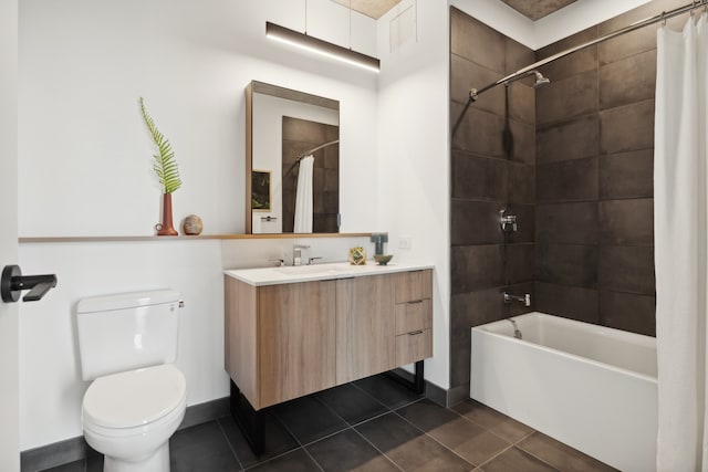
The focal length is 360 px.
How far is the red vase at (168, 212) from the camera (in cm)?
206.1
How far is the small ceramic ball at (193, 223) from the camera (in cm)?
213.8
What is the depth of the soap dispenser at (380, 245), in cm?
280.5
